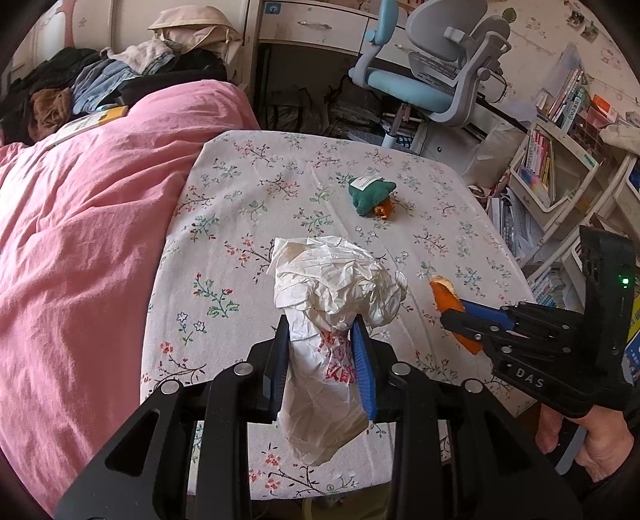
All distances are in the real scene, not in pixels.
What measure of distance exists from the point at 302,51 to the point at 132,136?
133.1 cm

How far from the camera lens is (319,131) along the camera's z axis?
122.0 cm

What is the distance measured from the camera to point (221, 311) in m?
0.193

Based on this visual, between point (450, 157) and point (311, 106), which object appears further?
point (311, 106)

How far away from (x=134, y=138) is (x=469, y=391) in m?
0.431

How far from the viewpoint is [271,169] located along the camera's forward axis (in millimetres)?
330

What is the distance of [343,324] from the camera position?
0.106 m

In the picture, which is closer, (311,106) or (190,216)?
(190,216)

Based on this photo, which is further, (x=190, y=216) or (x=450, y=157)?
(x=450, y=157)

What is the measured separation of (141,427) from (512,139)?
109.8 centimetres

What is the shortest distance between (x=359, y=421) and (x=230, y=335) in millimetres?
129

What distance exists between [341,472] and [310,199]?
0.959 ft

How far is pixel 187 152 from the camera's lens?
30.0 cm

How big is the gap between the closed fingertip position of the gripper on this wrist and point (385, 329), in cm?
10.8

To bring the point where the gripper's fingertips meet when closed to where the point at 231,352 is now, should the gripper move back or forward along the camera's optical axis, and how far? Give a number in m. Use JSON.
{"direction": "forward", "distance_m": 0.043}

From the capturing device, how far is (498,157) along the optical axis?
69.1cm

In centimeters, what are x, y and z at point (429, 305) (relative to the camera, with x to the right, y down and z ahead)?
(11.8, 4.8, 24.0)

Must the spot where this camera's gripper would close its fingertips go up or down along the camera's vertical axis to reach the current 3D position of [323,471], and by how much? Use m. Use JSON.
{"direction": "down", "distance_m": 0.114}

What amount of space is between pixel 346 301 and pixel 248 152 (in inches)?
12.74

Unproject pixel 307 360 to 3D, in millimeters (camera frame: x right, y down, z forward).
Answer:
(-5, 42, 98)

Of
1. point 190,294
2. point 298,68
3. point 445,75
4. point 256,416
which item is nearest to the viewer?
point 256,416

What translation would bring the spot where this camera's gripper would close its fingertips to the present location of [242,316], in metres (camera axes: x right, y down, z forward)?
(-0.063, 0.012, 0.065)

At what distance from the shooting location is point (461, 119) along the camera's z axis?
57.0 centimetres

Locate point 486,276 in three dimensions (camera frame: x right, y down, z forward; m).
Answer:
(0.234, 0.022, 0.285)

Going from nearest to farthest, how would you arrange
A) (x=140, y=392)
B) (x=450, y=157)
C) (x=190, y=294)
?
1. (x=140, y=392)
2. (x=190, y=294)
3. (x=450, y=157)

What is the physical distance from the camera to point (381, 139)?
106.1 cm

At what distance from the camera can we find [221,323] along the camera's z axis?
18.6 centimetres
